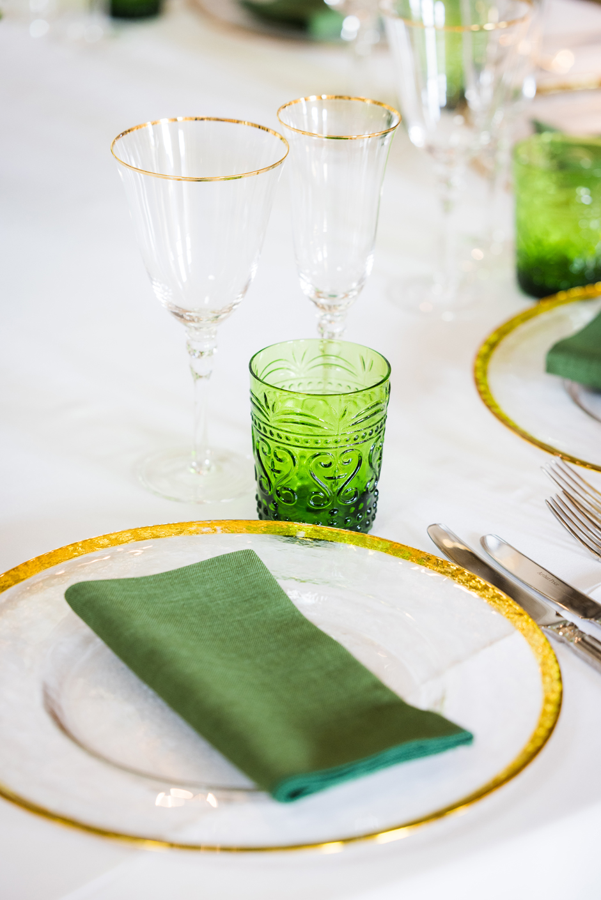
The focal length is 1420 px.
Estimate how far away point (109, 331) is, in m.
1.092
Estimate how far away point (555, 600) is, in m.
0.772
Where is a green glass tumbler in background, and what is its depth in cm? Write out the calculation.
Pixel: (318, 432)
Edges: (318, 338), (320, 524)
Size in pixels = √((320 - 318)² + (524 - 338)²) = 186 px
Real size ≈ 10.8 cm
Depth = focal length × real size / size in pixels = 1420 × 10.8 / 186 = 82.5 cm
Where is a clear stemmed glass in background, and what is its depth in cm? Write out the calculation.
Pixel: (200, 260)
Edges: (197, 501), (200, 117)
Size in pixels = √((200 - 197)² + (501 - 117)²) = 384 px
Real size ≈ 22.6 cm
Depth = focal length × real size / size in pixels = 1420 × 22.6 / 384 = 83.6 cm
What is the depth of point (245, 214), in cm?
81.7
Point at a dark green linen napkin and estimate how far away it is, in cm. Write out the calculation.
Pixel: (256, 676)
Edges: (79, 582), (440, 752)
Size in pixels = √((440 - 79)² + (752 - 582)²) = 399 px
Real size ≈ 19.3 cm
Depth = focal length × real size / size in pixels = 1420 × 19.3 / 399 = 68.7 cm
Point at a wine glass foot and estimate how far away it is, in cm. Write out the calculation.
Pixel: (193, 482)
Edges: (137, 474), (253, 479)
Size in pixels = √((253 - 137)² + (479 - 474)²) = 116 px
Real size ≈ 7.4 cm
Depth = focal length × real size / size in pixels = 1420 × 7.4 / 116 = 90.6 cm
